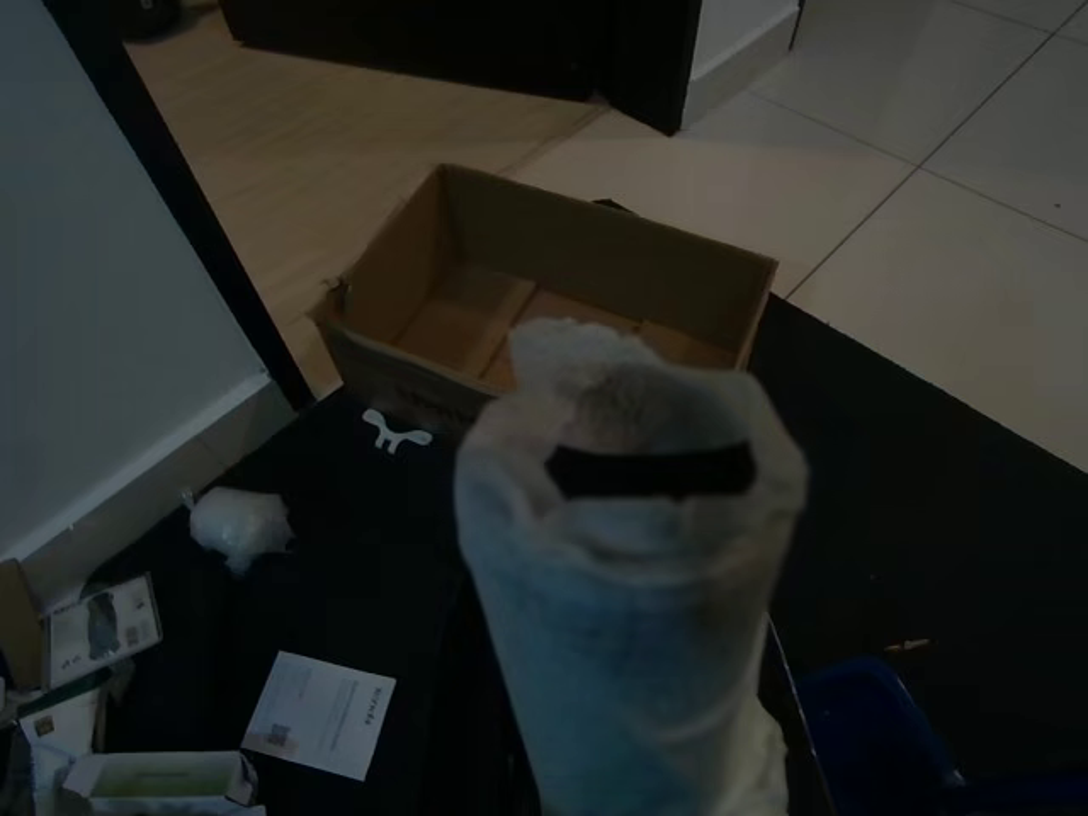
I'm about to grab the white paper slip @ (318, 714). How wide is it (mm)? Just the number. 123
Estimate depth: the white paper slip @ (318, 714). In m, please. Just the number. 0.659
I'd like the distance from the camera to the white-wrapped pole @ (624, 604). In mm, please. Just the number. 121
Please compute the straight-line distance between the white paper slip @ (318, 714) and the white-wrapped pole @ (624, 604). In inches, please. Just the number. 25.4
